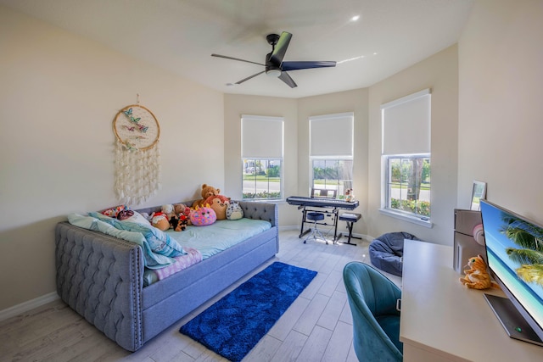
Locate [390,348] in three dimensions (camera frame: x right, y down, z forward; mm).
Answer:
(517, 728, 961)

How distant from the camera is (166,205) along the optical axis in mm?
3287

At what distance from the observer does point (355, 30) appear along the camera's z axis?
2.40m

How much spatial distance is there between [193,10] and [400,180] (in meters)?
3.68

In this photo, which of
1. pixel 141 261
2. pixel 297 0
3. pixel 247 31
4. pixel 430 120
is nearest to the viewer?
pixel 141 261

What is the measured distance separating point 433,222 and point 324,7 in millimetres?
3014

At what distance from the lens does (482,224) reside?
1.35 metres

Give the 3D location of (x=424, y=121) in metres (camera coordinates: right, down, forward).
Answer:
(2.21, -0.86, 3.20)

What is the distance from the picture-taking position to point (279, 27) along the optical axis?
234 cm

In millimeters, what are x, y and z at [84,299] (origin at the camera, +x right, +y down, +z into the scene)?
(-1692, 1074, 2004)

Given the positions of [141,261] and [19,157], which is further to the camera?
[19,157]

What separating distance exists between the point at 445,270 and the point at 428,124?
2458 millimetres

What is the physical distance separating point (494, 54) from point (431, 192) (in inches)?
81.0

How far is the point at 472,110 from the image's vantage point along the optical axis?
2.02 m

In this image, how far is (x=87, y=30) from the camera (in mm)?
2434

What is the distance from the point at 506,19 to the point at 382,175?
279 centimetres

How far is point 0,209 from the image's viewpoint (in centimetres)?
205

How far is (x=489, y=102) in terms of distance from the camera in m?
1.57

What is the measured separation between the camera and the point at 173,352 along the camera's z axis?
5.62 feet

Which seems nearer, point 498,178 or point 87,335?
point 498,178

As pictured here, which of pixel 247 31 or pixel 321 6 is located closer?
pixel 321 6

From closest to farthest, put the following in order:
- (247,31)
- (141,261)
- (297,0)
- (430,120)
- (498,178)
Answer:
(498,178) → (141,261) → (297,0) → (247,31) → (430,120)

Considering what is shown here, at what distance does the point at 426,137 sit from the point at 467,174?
1138mm
